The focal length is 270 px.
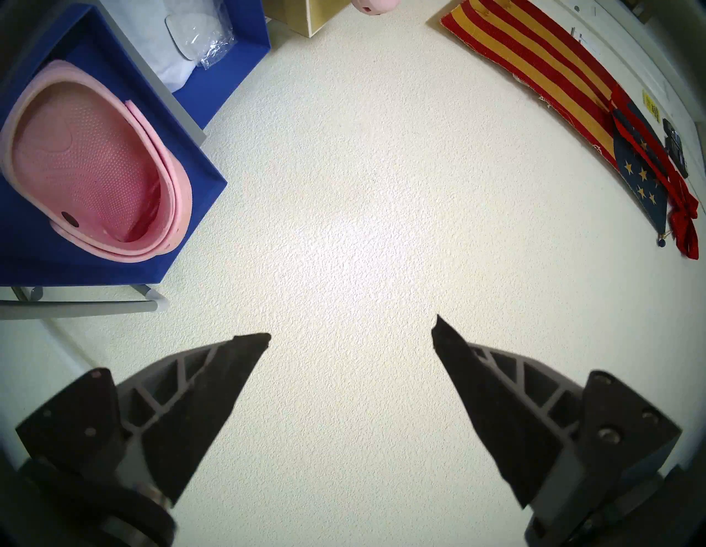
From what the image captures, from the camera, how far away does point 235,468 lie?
33.8 cm

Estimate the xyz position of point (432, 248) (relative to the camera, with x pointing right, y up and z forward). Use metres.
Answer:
(0.127, 0.031, 0.404)

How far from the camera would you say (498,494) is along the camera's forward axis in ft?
1.204

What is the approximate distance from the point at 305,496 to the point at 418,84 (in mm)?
685

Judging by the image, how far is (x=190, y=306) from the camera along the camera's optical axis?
357mm

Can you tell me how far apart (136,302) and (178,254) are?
0.123 m

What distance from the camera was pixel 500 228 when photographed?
1.378 ft

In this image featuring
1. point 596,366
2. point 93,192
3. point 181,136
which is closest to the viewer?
point 93,192

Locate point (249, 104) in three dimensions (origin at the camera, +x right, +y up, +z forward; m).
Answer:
(-0.159, 0.262, 0.399)

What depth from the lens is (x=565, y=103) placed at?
1.529 ft

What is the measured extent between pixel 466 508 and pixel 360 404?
0.263 metres

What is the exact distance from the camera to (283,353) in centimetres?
36.4

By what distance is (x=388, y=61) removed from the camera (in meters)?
0.437

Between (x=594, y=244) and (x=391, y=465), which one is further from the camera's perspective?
(x=594, y=244)

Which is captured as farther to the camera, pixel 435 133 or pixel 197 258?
pixel 435 133

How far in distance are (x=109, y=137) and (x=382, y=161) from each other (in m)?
0.346

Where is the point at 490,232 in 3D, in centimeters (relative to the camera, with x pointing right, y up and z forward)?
(22.8, 5.8, 41.7)

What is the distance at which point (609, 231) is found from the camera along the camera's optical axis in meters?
0.449

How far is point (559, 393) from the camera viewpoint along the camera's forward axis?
0.061 metres

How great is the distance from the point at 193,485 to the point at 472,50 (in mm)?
906

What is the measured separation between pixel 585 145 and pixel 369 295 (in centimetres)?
55.8

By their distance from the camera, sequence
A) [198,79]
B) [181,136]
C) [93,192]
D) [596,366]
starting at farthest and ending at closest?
[596,366] → [198,79] → [181,136] → [93,192]

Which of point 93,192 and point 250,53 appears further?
point 250,53
